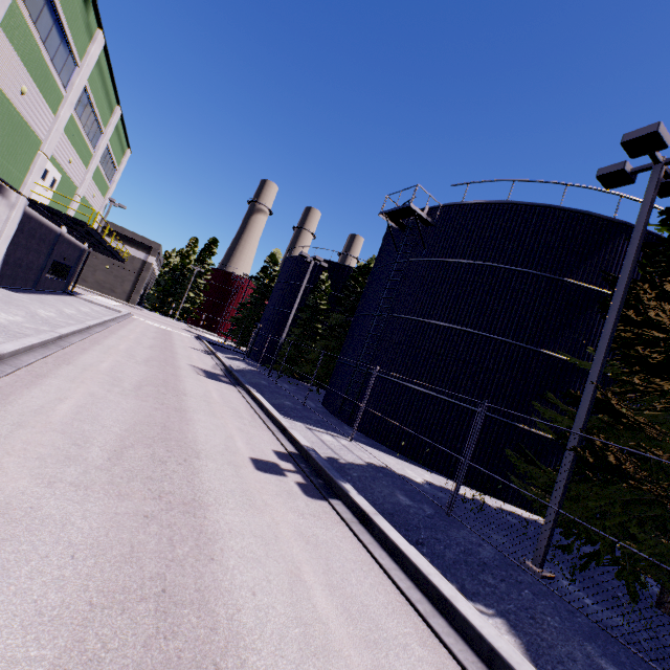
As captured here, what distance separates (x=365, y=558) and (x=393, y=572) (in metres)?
0.47

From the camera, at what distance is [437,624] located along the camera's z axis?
434cm

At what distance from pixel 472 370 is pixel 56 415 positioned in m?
13.5

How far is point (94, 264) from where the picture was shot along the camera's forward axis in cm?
5191

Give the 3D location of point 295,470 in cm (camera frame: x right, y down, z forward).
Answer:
(-96, 331, 817)

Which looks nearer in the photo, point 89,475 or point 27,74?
point 89,475

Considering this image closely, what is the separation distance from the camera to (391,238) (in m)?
20.4

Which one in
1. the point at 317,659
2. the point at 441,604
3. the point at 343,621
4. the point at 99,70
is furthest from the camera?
the point at 99,70

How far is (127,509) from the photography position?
174 inches

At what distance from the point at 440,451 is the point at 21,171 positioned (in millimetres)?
24015

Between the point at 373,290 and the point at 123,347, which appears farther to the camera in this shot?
the point at 373,290

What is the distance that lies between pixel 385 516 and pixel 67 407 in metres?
7.22

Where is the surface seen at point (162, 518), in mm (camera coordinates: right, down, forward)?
(-2309, 2464, 4492)

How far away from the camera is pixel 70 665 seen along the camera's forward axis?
246 centimetres

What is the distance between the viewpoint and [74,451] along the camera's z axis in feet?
17.4

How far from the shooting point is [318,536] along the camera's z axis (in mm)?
5539

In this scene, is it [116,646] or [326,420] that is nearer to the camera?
[116,646]

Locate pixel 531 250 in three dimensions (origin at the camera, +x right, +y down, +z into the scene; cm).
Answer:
(833, -358, 1422)

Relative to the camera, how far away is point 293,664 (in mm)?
3125

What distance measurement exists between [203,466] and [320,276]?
2546 cm

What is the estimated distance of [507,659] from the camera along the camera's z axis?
3.86m

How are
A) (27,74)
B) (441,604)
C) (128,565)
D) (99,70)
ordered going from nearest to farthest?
(128,565) → (441,604) → (27,74) → (99,70)

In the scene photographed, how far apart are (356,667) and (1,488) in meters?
4.44
